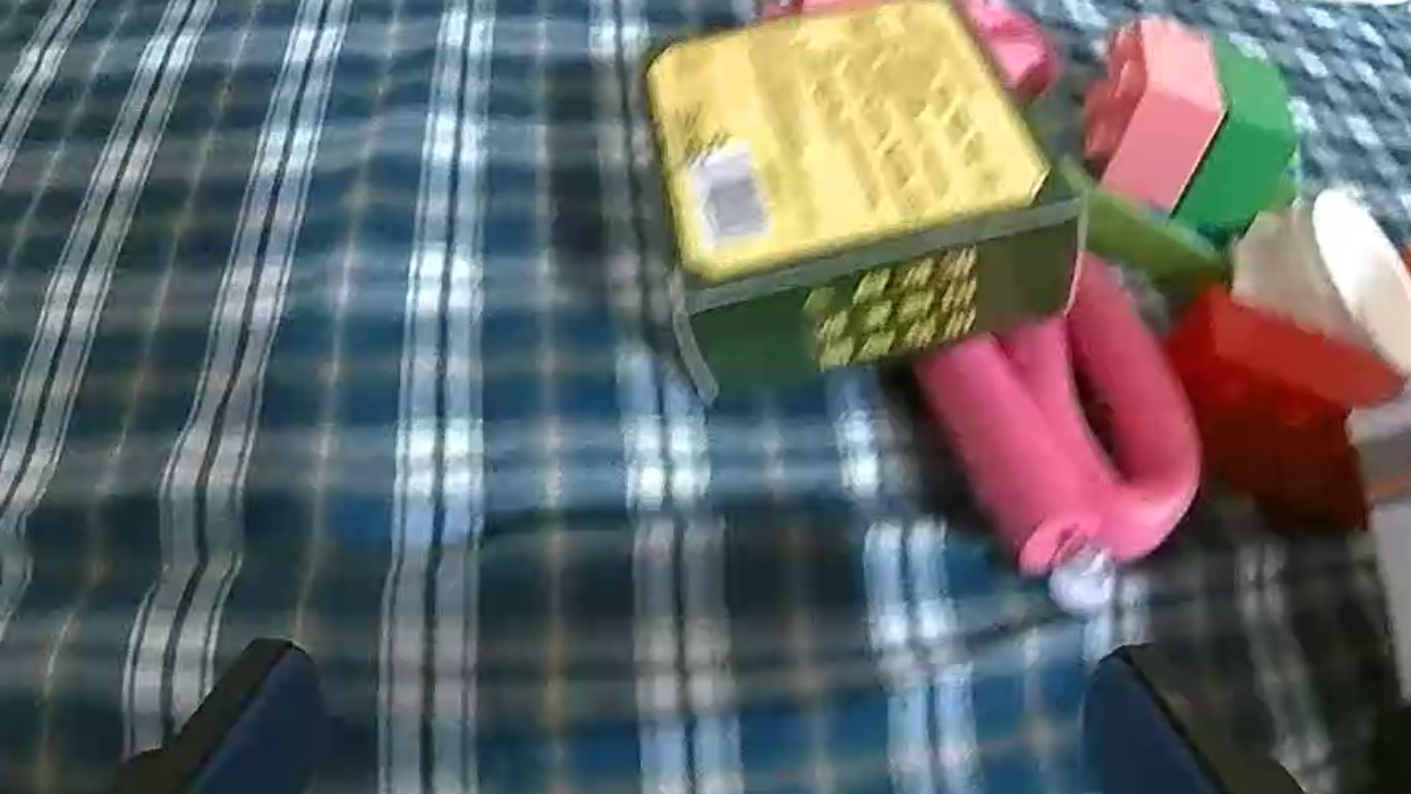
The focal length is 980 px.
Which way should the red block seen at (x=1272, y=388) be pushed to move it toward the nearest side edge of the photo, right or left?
right
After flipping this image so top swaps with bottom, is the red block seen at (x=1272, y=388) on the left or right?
right
